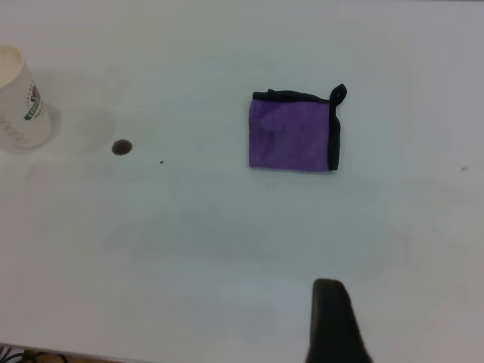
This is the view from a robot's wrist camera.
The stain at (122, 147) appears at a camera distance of 605 millimeters.
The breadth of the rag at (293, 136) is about 116 millimeters.
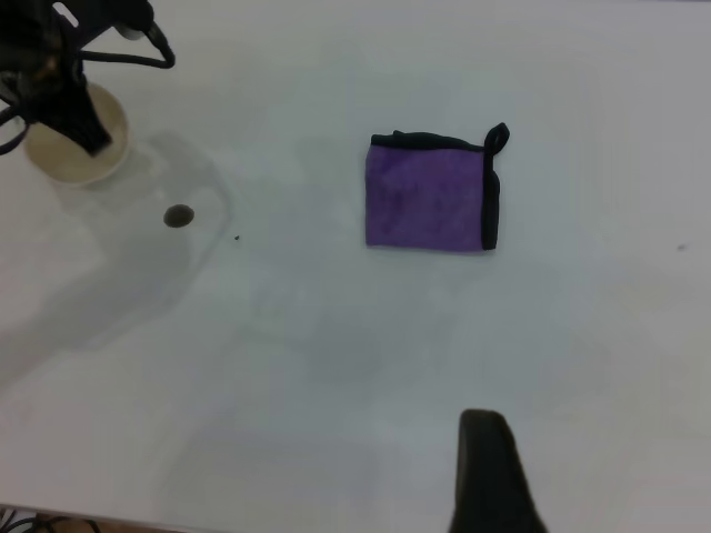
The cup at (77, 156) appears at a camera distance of 594 millimeters.
